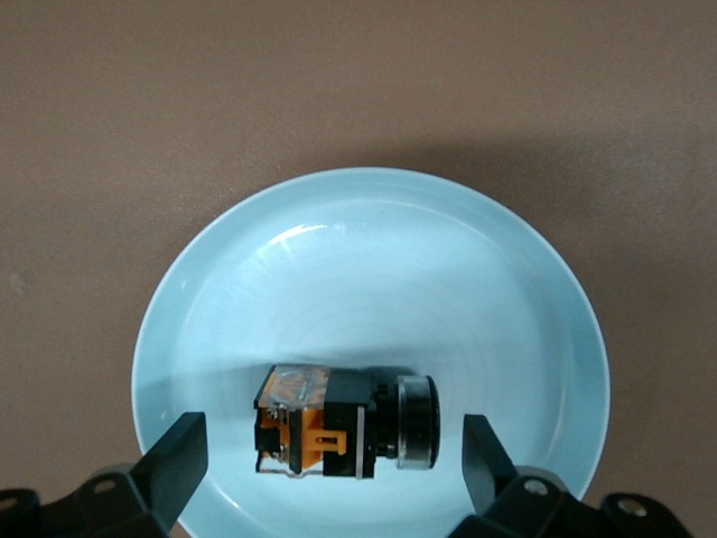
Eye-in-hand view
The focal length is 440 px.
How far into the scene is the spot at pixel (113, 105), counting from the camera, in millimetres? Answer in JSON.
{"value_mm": 169}
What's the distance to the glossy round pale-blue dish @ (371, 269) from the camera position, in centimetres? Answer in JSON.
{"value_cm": 17.0}
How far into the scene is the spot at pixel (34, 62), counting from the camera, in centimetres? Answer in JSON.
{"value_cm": 16.7}
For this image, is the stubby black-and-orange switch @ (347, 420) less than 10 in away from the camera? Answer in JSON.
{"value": true}
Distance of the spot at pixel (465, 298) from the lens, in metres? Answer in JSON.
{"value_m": 0.170}
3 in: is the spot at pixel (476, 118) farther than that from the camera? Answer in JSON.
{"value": true}
